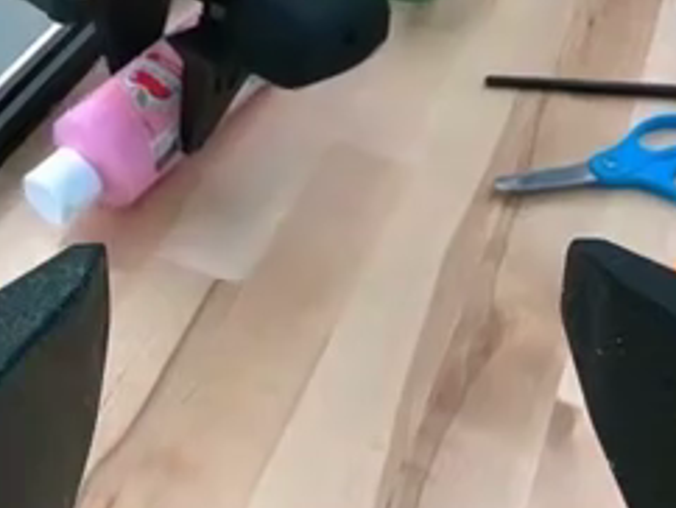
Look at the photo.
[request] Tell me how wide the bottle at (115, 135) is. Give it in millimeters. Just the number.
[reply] 48
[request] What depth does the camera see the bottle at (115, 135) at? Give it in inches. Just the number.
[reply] 15.4
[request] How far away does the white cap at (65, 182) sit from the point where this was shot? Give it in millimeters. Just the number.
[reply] 388
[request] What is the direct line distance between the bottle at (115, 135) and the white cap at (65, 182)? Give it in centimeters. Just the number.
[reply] 2.9
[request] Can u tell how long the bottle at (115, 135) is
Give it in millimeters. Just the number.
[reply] 81
